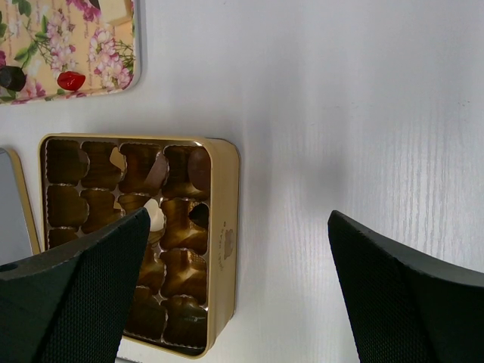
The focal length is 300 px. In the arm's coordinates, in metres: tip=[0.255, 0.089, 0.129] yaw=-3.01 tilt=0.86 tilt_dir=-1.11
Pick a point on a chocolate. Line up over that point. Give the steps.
Chocolate: at (199, 160)
Spot straight below the gripper: (286, 193)
Offset right in the image ≈ -0.071 m
Offset up in the image ≈ 0.028 m
Image right, in the arm's axes = (cos(yaw), sin(yaw)) = (cos(-3.01), sin(-3.01)) = (-0.991, -0.131)
Image up, in the arm's axes = (-sin(yaw), cos(yaw)) = (0.131, -0.991)
Move = offset right * image right + offset up * image up = -0.071 * (-0.991, -0.131) + 0.028 * (0.131, -0.991) = (0.074, -0.018) m
Goal = tip + move = (0.255, 0.089) + (0.074, -0.018) = (0.329, 0.071) m
Distance to move = sqrt(0.074^2 + (-0.018)^2) = 0.076 m
Lined up to begin with (within 0.02 m)? 0.076 >= 0.02, so no
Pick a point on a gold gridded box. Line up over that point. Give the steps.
Gold gridded box: at (85, 206)
Spot straight below the gripper: (286, 193)
Offset right in the image ≈ -0.181 m
Offset up in the image ≈ -0.015 m
Image right, in the arm's axes = (cos(yaw), sin(yaw)) = (cos(-3.01), sin(-3.01)) = (-0.991, -0.131)
Image up, in the arm's axes = (-sin(yaw), cos(yaw)) = (0.131, -0.991)
Move = offset right * image right + offset up * image up = -0.181 * (-0.991, -0.131) + (-0.015) * (0.131, -0.991) = (0.177, 0.039) m
Goal = tip + move = (0.255, 0.089) + (0.177, 0.039) = (0.432, 0.128) m
Distance to move = sqrt(0.177^2 + 0.039^2) = 0.181 m
Lined up to begin with (within 0.02 m)? 0.181 >= 0.02, so no
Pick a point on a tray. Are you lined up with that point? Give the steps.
Tray: at (49, 37)
Spot straight below the gripper: (286, 193)
Offset right in the image ≈ -0.262 m
Offset up in the image ≈ 0.162 m
Image right, in the arm's axes = (cos(yaw), sin(yaw)) = (cos(-3.01), sin(-3.01)) = (-0.991, -0.131)
Image up, in the arm's axes = (-sin(yaw), cos(yaw)) = (0.131, -0.991)
Move = offset right * image right + offset up * image up = -0.262 * (-0.991, -0.131) + 0.162 * (0.131, -0.991) = (0.281, -0.126) m
Goal = tip + move = (0.255, 0.089) + (0.281, -0.126) = (0.536, -0.037) m
Distance to move = sqrt(0.281^2 + (-0.126)^2) = 0.308 m
Lined up (within 0.02 m)? 0.308 >= 0.02, so no
